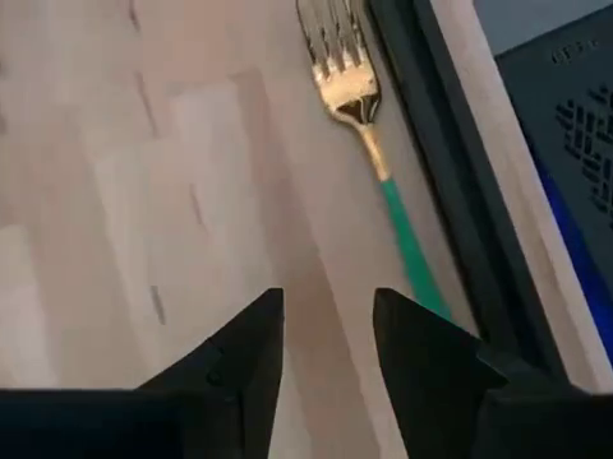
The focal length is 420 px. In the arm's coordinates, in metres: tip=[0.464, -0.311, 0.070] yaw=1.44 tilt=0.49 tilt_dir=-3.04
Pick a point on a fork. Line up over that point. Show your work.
Fork: pixel (369, 140)
Going straight down, the gripper lands at: (332, 294)
Error right in the image ~ 0.017 m
Error up in the image ~ 0.065 m
Image right, in the arm's axes = (cos(yaw), sin(yaw)) = (cos(1.44), sin(1.44)) = (0.130, 0.991)
Image up, in the arm's axes = (-sin(yaw), cos(yaw)) = (-0.991, 0.130)
Move = error right * image right + error up * image up = 0.017 * (0.130, 0.991) + 0.065 * (-0.991, 0.130) = (-0.062, 0.025) m
Goal = tip + move = (0.464, -0.311) + (-0.062, 0.025) = (0.402, -0.286) m
Length of the move = sqrt((-0.062)**2 + 0.025**2) = 0.067 m
Lined up before the move (within 0.02 m)? 0.067 >= 0.02, so no
